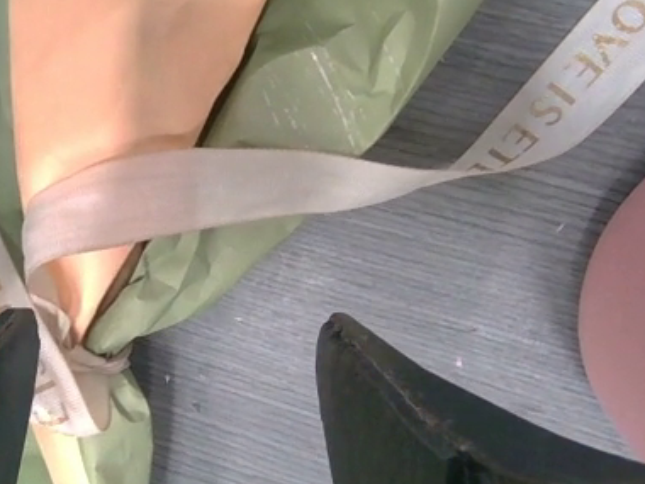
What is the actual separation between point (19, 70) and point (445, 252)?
5.87 inches

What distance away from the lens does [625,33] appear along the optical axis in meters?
0.236

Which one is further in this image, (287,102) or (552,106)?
(552,106)

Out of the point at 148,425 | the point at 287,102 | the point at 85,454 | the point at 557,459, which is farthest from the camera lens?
the point at 148,425

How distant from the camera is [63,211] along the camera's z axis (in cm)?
18.7

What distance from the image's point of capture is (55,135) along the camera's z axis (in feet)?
0.587

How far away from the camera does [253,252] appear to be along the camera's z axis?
0.231m

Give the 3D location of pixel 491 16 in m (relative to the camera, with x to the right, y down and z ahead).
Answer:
(0.050, -0.069, 0.236)

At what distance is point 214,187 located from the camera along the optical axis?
204 millimetres

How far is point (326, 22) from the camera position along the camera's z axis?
0.200 metres

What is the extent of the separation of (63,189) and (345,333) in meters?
0.095

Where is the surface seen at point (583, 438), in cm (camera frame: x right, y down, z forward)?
(8.6, 6.7, 26.8)

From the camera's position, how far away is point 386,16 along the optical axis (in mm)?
196

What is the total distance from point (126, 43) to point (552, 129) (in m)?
0.138

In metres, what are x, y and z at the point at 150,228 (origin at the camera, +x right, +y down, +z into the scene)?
(-0.047, -0.004, 0.196)

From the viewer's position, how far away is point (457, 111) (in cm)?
24.3

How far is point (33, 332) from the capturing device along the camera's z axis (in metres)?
0.141

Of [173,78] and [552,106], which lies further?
[552,106]

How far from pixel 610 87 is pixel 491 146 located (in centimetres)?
3.7

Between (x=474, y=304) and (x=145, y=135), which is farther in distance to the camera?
(x=474, y=304)

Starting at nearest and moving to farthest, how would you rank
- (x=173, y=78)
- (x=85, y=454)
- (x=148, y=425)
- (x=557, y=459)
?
(x=557, y=459)
(x=173, y=78)
(x=85, y=454)
(x=148, y=425)

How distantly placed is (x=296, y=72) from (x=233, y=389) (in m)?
0.125
